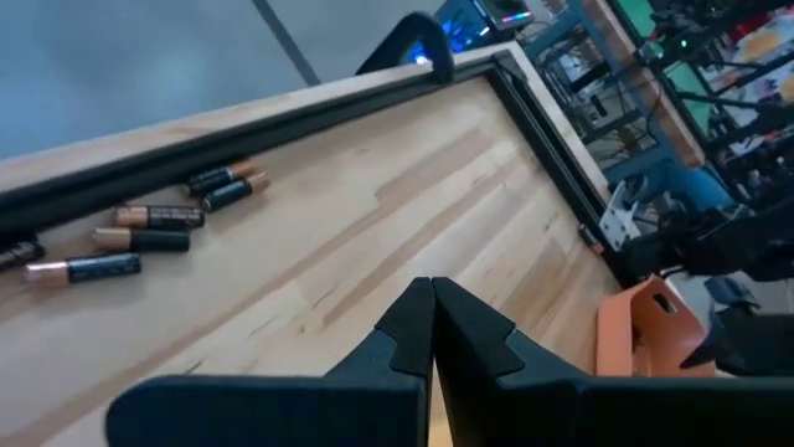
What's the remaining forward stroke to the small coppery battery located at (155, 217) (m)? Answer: 0.132 meters
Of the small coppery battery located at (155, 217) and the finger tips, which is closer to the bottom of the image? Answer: The finger tips
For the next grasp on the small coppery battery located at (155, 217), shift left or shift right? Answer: Left
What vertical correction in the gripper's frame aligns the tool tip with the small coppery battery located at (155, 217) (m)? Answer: 0.022 meters down
